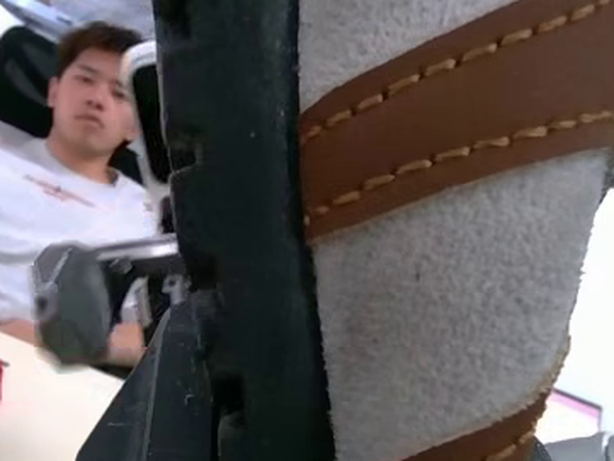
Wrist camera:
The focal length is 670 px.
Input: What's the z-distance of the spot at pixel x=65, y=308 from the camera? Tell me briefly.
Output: Approximately 143 mm.
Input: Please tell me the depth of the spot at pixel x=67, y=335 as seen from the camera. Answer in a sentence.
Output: Its depth is about 143 mm.
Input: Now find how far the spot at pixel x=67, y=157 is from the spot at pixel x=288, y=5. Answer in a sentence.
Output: It comes to 1150 mm.
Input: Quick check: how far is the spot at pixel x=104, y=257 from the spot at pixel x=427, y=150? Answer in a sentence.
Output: That's roughly 137 mm.
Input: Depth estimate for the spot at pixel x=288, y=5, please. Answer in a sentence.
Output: Its depth is about 56 mm.
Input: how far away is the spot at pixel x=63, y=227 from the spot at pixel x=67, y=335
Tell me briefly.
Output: Roughly 949 mm in a straight line.
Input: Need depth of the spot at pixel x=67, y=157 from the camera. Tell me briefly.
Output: Maybe 1124 mm.
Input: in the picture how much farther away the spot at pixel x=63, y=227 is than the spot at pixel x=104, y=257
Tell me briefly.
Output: 857 mm farther.
